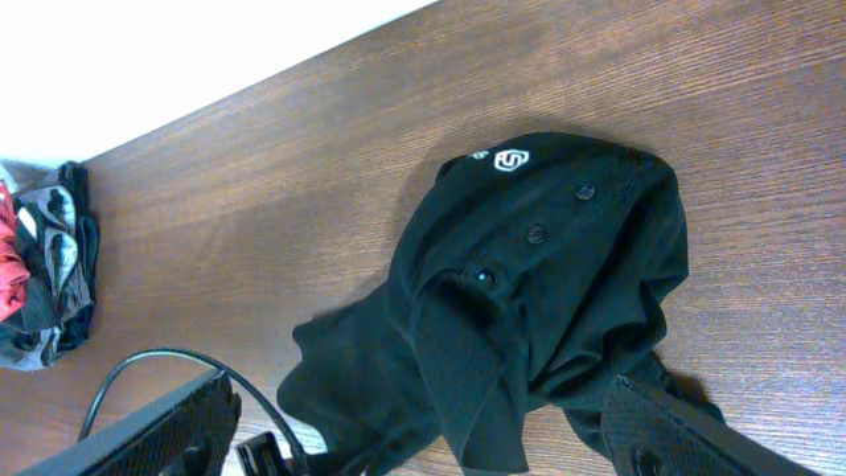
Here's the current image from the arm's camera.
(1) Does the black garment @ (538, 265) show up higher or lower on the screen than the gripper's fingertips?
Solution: Higher.
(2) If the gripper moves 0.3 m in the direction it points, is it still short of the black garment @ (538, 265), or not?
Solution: Nope.
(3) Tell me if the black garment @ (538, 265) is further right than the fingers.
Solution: Yep.
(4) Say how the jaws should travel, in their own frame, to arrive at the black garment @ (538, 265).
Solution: Right 0.071 m, then down 0.052 m, then forward 0.158 m.
